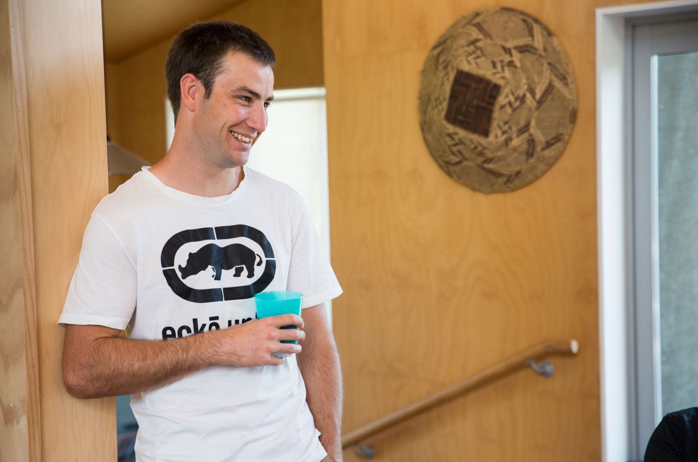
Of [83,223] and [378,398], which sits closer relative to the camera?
[83,223]

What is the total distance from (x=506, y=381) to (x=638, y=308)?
61 centimetres

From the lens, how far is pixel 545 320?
2.60 metres

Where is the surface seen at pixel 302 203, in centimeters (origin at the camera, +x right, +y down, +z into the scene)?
(-12, -7, 170)

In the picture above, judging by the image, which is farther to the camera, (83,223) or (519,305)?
(519,305)

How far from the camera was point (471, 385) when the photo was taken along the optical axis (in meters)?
2.66

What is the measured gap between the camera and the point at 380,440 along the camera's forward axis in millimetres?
3007

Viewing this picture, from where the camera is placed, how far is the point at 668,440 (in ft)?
6.77

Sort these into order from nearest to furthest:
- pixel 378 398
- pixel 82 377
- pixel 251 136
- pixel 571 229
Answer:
1. pixel 82 377
2. pixel 251 136
3. pixel 571 229
4. pixel 378 398

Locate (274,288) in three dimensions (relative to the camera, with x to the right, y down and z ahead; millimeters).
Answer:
(-177, 136, 1537)

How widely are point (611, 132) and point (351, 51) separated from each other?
1.18m

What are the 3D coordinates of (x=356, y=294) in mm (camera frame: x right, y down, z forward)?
(35, 294, 2993)

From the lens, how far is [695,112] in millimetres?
2510

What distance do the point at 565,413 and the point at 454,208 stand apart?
93 cm

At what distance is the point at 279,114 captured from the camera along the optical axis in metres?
4.71

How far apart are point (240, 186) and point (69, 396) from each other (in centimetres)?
59

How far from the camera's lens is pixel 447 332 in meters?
2.80

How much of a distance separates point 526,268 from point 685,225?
0.64 meters

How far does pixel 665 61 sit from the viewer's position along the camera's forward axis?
2.54 meters

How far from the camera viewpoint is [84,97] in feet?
4.29

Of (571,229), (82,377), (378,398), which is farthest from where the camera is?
(378,398)

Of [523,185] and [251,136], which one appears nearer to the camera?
[251,136]

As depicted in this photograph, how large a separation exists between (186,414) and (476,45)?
1861 millimetres
